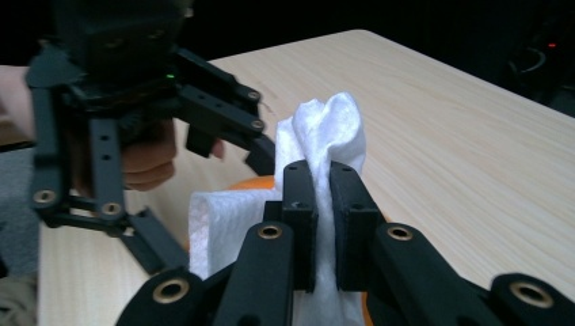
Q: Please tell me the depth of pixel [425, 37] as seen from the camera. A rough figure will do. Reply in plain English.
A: The depth is 143 cm.
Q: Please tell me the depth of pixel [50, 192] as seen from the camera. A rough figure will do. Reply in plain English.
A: The depth is 11 cm.
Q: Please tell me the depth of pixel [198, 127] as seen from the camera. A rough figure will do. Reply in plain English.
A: The depth is 17 cm.
